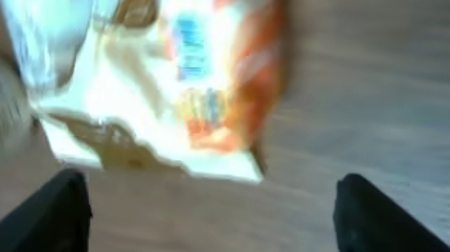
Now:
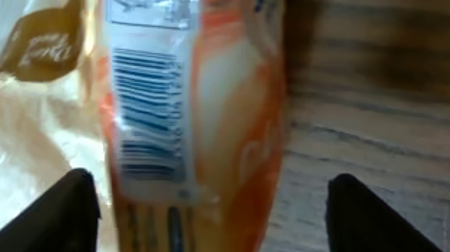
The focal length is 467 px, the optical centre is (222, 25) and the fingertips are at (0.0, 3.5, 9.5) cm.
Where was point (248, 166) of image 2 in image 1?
[247, 69]
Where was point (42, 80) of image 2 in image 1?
[139, 26]
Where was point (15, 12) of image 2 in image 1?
out of view
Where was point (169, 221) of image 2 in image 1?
[208, 98]
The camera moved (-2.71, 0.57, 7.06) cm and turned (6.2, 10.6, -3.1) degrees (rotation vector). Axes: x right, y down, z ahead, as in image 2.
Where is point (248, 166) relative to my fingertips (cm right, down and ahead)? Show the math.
Same point in image 1: (247, 69)
Lens distortion: small
Corrected for the turn = (247, 69) rotated by (-6.2, -10.6, 3.1) degrees = (156, 120)
Shift in x = 156 - 248 = -92 px
Pixels from centre = 156 - 222 = -66 px
Depth = (focal length * move right - pixels from centre * move ahead) / shift = (467 * (-2.71) - (-66) * 7.06) / (-92) = (-1265.57 - (-465.96)) / (-92) = -799.61 / (-92) = 8.7 cm
Right of the camera = (x - centre x) * depth / focal length = (248 - 222) * 8.7 / 467 = 0.5 cm
Down from the camera = (y - centre y) * depth / focal length = (166 - 25) * 8.7 / 467 = 2.6 cm
Offset = (right, down, depth) - fingertips = (0.5, 2.6, 8.7) - (0.0, 3.5, 9.5) = (0.5, -0.9, -0.8) cm
Would closing now pinch that exact spot? maybe
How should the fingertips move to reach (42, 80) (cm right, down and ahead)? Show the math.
Same point in image 1: (139, 26)
Lens distortion: small
Corrected for the turn = (139, 26) rotated by (-6.2, -10.6, 3.1) degrees = (44, 71)
Shift in y = 71 - 80 = -9 px, too small to triangulate
Depth by eye ~ 12.4 cm
Right of the camera = (x - centre x) * depth / focal length = (42 - 222) * 12.4 / 467 = -4.8 cm
Down from the camera = (y - centre y) * depth / focal length = (80 - 25) * 12.4 / 467 = 1.5 cm
Offset = (right, down, depth) - fingertips = (-4.8, 1.5, 12.4) - (0.0, 3.5, 9.5) = (-4.8, -2.0, 2.9) cm
Would closing now pinch that exact spot? no
